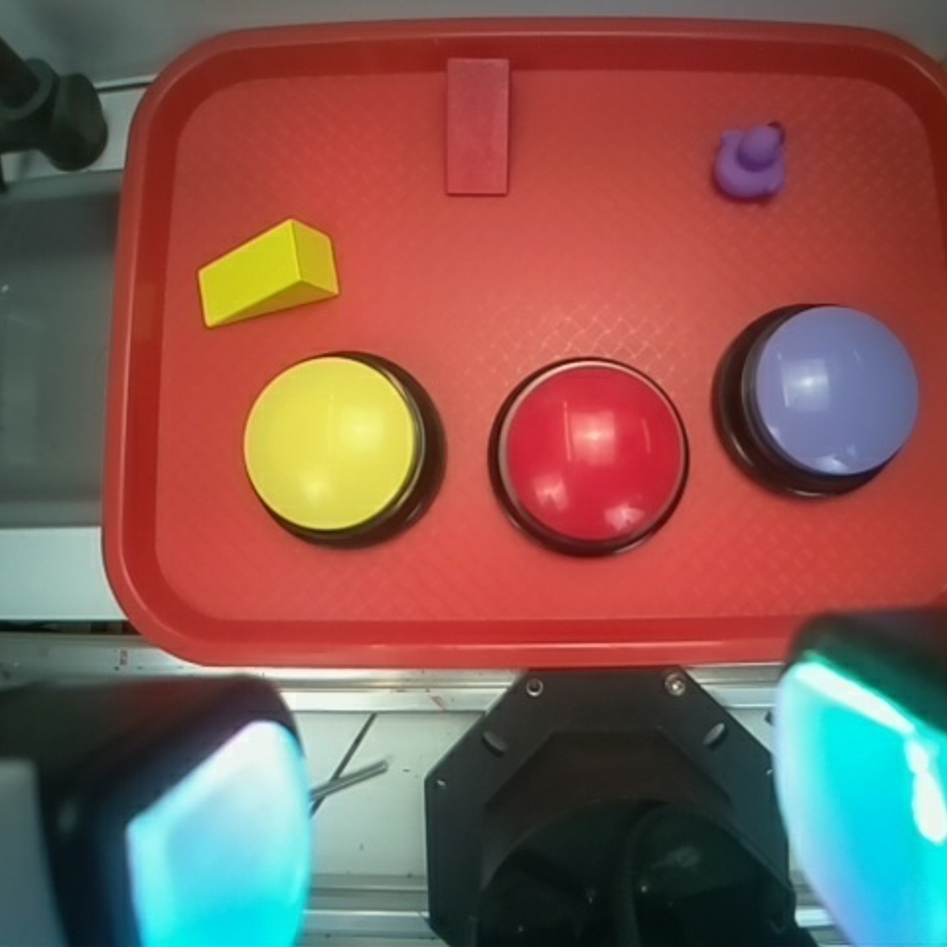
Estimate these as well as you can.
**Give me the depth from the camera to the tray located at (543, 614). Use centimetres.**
Roughly 28.9 centimetres from the viewpoint.

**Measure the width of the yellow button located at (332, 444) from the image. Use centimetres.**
Around 6.9 centimetres, I'd say.

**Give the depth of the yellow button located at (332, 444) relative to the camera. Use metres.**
It's 0.258 metres away.

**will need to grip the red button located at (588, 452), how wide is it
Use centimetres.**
7.8 centimetres

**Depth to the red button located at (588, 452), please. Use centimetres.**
Depth: 26.0 centimetres.

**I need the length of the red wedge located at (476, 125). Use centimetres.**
It comes to about 6.1 centimetres.

